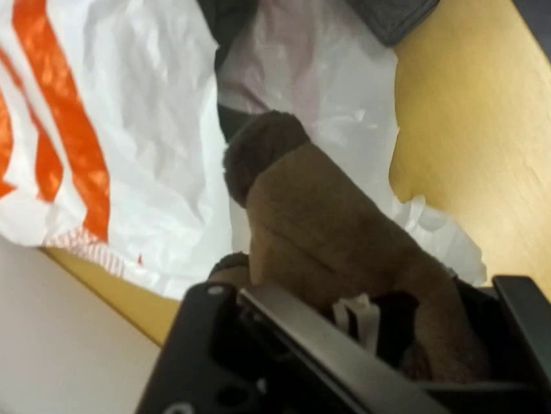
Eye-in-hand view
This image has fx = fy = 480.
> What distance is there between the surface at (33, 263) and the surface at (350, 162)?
About 0.302 m apart.
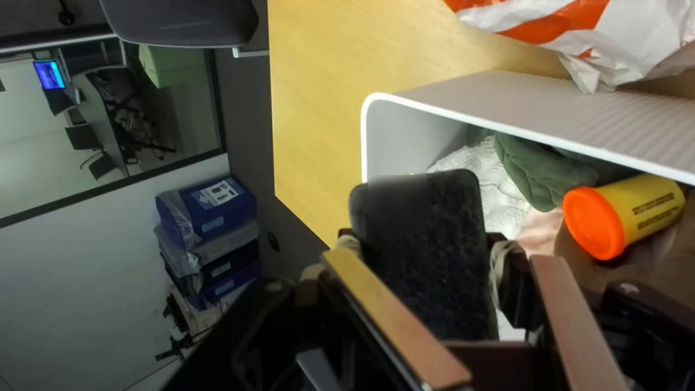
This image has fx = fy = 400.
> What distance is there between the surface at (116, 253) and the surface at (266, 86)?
About 2.226 m apart.
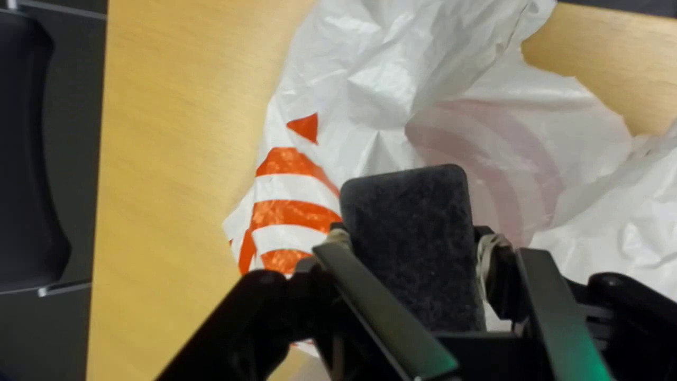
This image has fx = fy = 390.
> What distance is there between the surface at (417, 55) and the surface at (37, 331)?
About 3.107 m apart.
